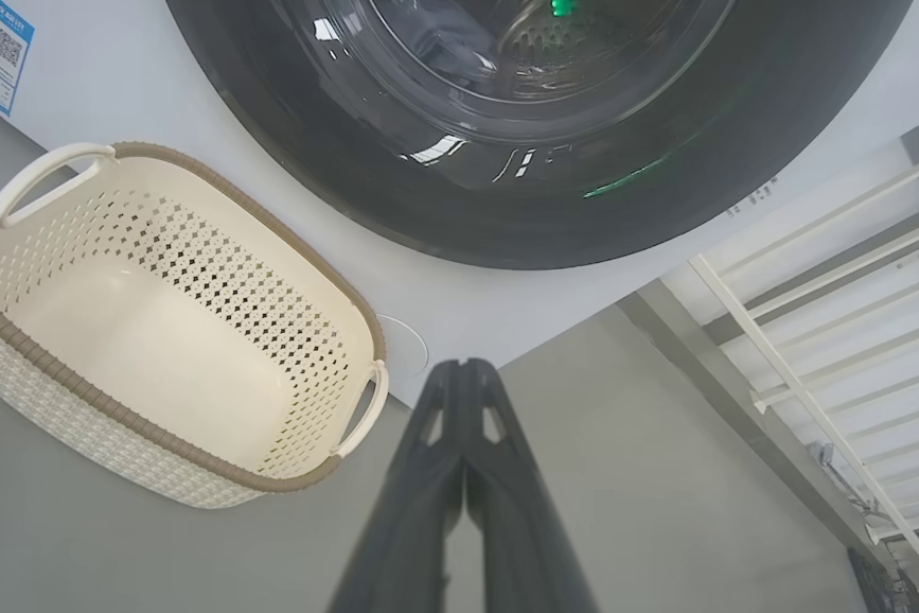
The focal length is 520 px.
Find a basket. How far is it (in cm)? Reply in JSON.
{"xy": [178, 343], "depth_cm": 48.7}
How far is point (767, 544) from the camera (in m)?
1.339
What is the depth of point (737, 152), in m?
0.347
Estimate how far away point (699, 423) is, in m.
1.437
